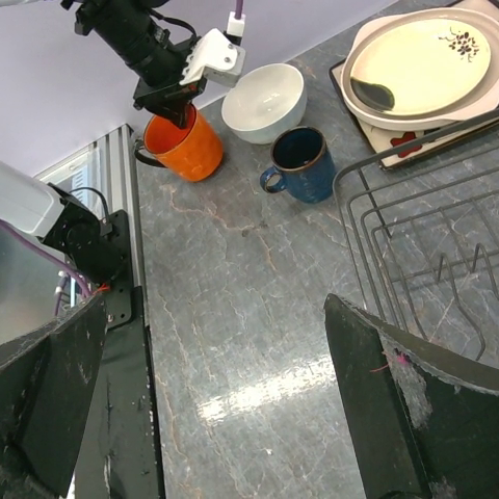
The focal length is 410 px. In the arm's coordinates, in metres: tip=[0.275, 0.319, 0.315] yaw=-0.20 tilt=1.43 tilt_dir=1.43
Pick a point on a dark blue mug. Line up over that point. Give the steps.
Dark blue mug: at (304, 168)
Where the gripper would land: (347, 421)
Gap right in the picture ≈ 0.009 m, after correcting for the viewing angle (in raw pixels, the point is left of the landing spot)
Gap up in the picture ≈ 0.245 m
Picture right, in the arm's axes = (cos(yaw), sin(yaw)) = (cos(-0.20), sin(-0.20)) = (0.980, -0.199)
Picture up, in the arm's axes = (-sin(yaw), cos(yaw)) = (0.199, 0.980)
Move = gap right × picture right + gap up × picture up = 0.009 × (0.980, -0.199) + 0.245 × (0.199, 0.980) = (0.058, 0.238) m
Goal = tip + move = (0.275, 0.319) + (0.058, 0.238) = (0.333, 0.557) m
Length of the move = √(0.058² + 0.238²) = 0.245 m
Lined up to begin with (within 0.02 m)? 0.245 ≥ 0.02, so no
